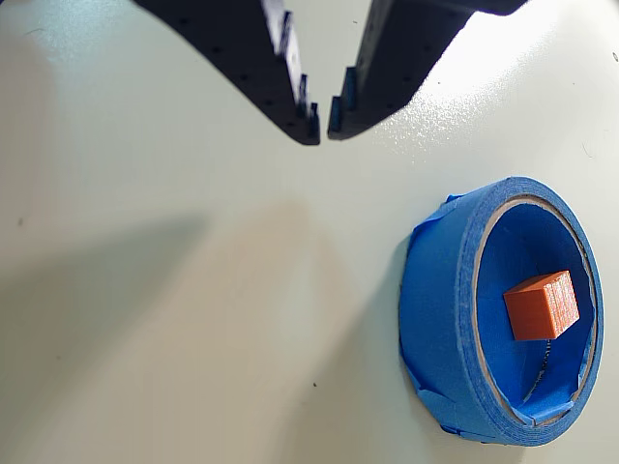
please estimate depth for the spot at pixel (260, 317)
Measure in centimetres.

14.7 cm

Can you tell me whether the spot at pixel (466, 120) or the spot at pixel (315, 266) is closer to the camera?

the spot at pixel (315, 266)

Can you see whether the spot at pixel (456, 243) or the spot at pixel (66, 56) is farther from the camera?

the spot at pixel (456, 243)

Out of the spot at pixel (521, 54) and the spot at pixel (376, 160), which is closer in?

the spot at pixel (376, 160)

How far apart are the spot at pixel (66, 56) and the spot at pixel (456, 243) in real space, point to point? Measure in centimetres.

8.0 cm

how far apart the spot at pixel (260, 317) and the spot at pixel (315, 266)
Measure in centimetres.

1.6 cm

